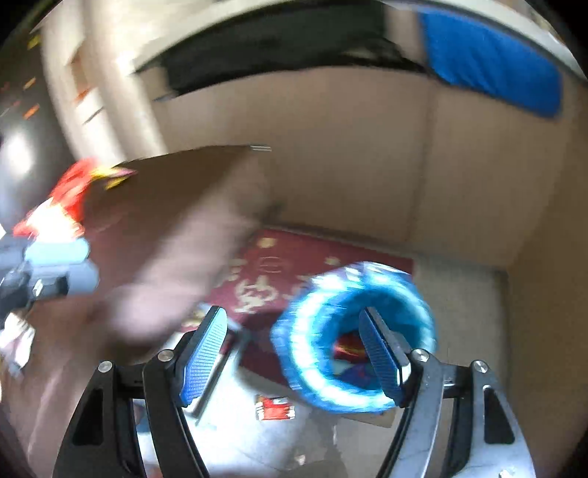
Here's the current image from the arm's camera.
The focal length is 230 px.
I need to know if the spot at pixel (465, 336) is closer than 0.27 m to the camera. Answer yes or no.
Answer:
no
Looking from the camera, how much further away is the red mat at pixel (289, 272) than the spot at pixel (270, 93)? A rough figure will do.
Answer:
0.27 m
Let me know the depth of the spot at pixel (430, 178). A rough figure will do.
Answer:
0.48 m
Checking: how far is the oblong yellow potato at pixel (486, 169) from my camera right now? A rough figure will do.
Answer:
I don't see the oblong yellow potato anywhere in the frame.
